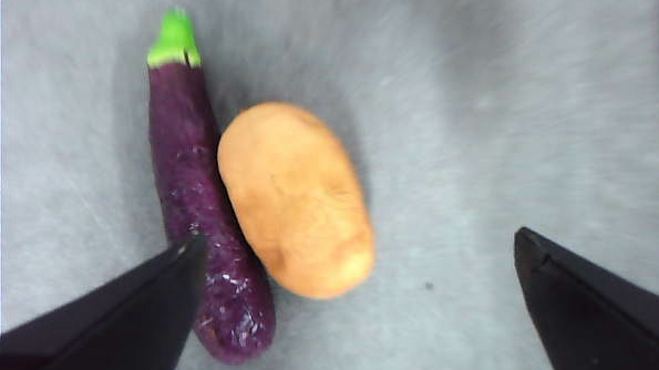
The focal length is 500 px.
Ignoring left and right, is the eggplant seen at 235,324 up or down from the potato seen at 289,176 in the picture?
down

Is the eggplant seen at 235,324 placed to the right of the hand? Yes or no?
No.

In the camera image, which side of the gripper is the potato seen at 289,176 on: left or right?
left

